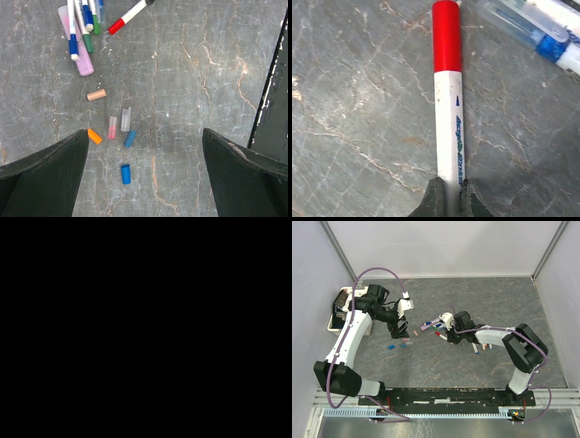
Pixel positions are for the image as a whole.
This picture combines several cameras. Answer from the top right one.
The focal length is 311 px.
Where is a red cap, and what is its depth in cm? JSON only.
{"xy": [446, 35], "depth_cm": 13.5}
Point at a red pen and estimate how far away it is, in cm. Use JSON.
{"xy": [448, 121], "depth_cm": 14.0}
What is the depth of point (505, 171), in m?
0.151
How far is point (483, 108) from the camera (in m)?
0.148
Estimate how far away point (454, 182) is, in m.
0.144
